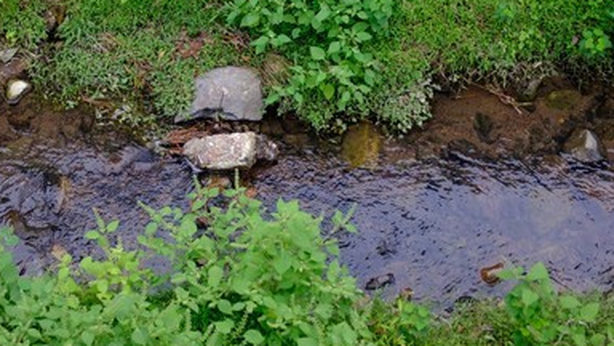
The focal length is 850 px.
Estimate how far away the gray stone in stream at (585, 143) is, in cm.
500.8
